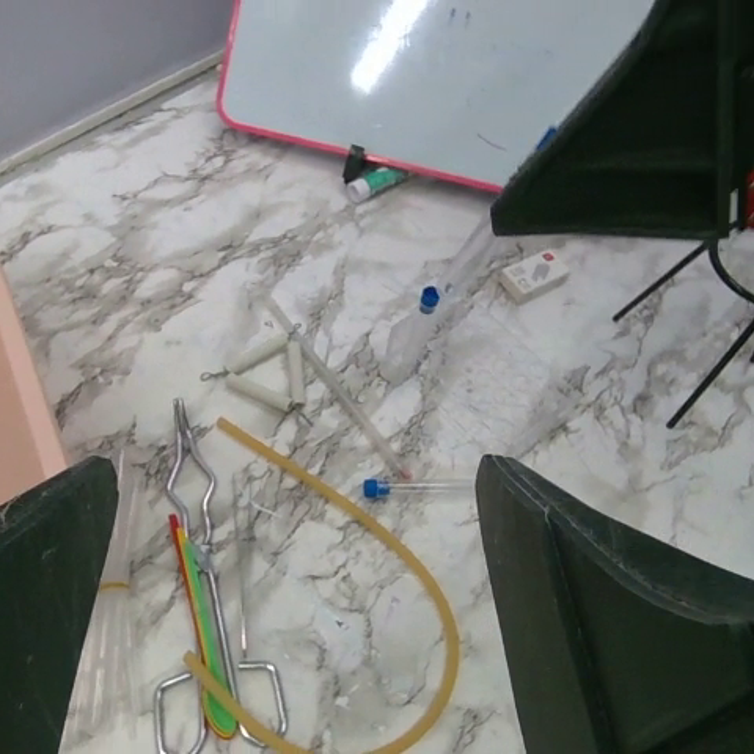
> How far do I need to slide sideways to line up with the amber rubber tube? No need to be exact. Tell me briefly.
Probably 66 millimeters to the left.
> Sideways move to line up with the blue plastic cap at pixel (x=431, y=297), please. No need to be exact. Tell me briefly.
Something like 78 millimeters to the right.
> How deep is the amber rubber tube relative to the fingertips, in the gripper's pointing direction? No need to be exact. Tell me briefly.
About 217 millimeters, forward only.
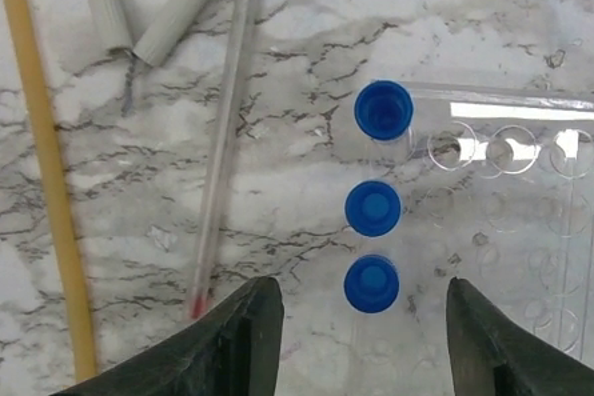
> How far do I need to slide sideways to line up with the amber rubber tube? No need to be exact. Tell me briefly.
Probably 134 millimeters to the left.
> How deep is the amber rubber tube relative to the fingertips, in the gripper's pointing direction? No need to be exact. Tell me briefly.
About 122 millimeters, forward only.
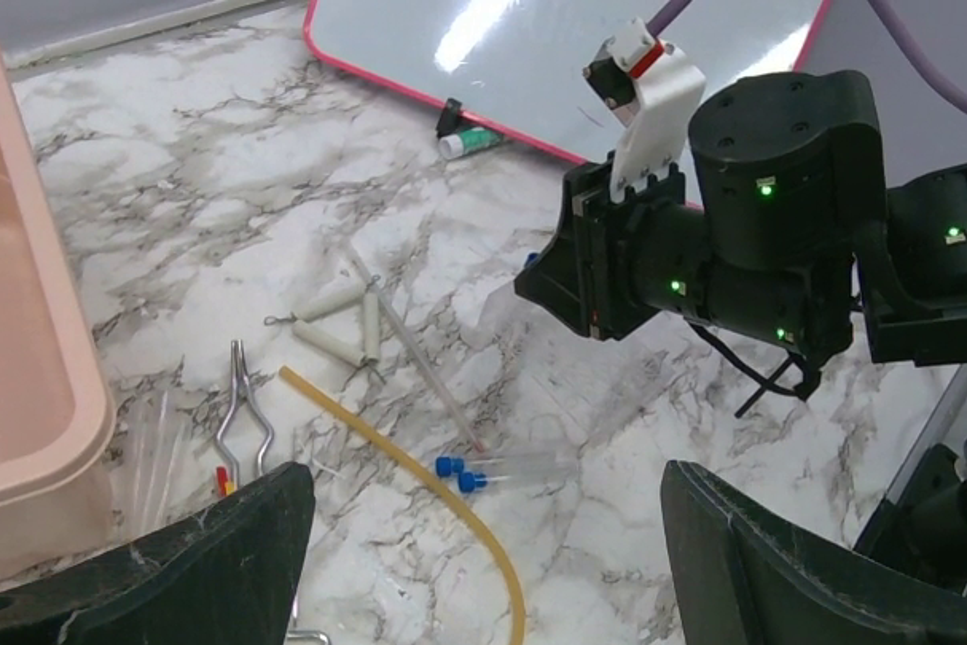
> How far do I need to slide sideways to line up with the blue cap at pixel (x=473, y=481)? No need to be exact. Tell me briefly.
Probably 24 millimeters to the left.
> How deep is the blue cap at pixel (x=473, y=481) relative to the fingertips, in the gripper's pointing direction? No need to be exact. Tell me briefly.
About 165 millimeters, forward only.
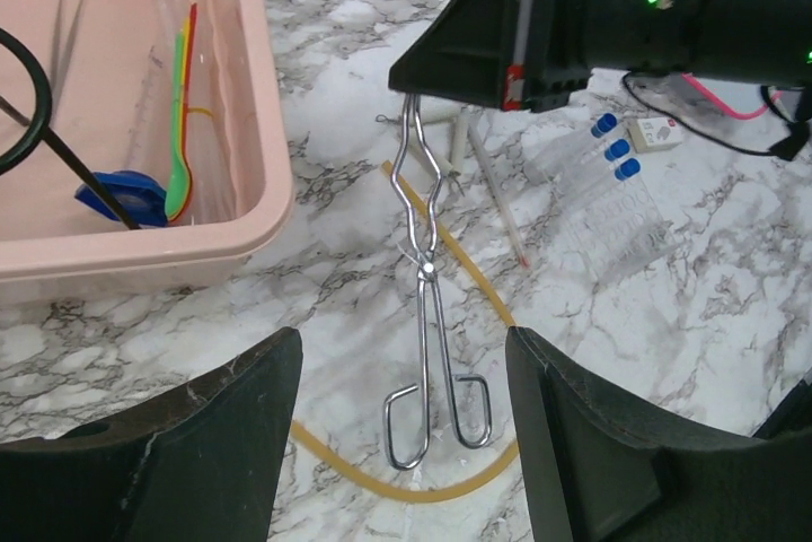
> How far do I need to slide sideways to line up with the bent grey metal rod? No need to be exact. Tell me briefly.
Probably 4 millimeters to the right.
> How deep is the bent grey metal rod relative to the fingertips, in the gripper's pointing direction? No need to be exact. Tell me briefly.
About 177 millimeters, forward only.
